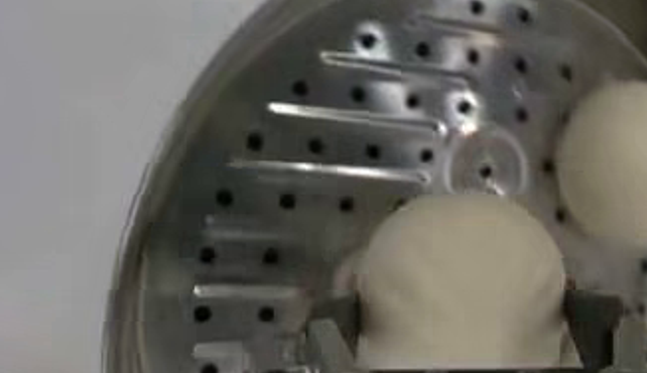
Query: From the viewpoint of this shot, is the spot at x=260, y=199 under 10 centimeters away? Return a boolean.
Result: False
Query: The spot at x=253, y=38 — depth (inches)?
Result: 7.7 inches
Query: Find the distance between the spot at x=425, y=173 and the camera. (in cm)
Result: 28.6 centimeters
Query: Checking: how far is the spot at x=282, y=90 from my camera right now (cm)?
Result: 27.0 centimeters
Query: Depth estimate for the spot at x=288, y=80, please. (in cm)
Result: 27.0 centimeters
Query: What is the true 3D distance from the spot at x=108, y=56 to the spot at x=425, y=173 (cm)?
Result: 21.5 centimeters
